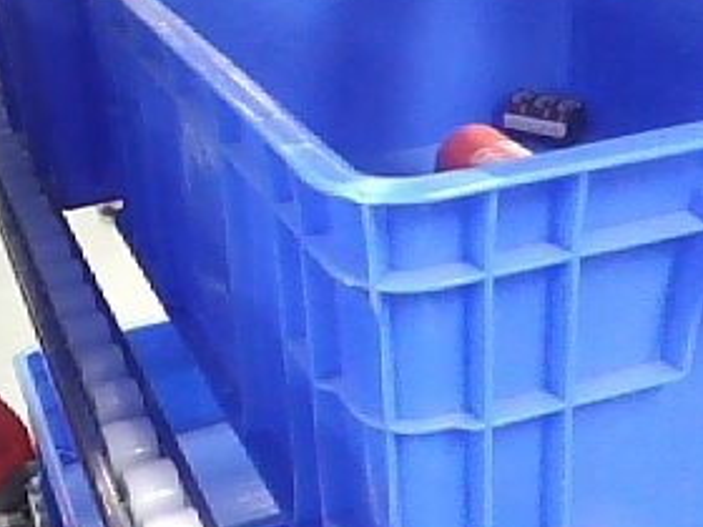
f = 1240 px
Q: Roughly how much farther back than point (279, 204) is point (66, 176) (inches)?
A: 13.2
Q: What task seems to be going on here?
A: It looks like items are being picked from or placed into a plastic bin.
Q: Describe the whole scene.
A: A big blue plastic bin with a ribbed outside takes up most of the view, and a rounded red-orange item and a small dark item can be seen inside it. A rail lined with pale rollers runs along the left side. More blue plastic and part of something red show at the lower left.
Q: Point (242, 357) to the blue bin at pixel (556, 239), how far (inches)?
A: 7.1
Q: Point (433, 151) or point (242, 357): which one is farther away from the camera?
A: point (433, 151)
Q: Tell me: point (400, 16) or the blue bin at pixel (556, 239), which is nearer the camera?
A: blue bin at pixel (556, 239)
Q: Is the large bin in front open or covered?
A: The large bin is open at the top.
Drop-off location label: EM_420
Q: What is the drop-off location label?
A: The drop-off location label is EM_420.
